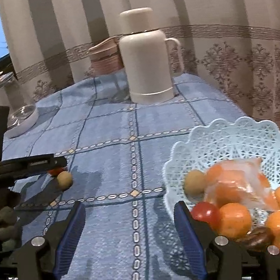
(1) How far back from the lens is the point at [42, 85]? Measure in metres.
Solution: 0.641 metres
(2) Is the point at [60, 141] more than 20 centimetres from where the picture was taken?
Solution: Yes
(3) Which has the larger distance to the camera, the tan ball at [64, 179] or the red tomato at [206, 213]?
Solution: The tan ball
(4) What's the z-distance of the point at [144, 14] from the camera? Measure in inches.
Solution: 14.2 inches
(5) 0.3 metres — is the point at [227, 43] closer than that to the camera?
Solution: No
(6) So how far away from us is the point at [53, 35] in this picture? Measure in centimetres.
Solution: 56.0 centimetres
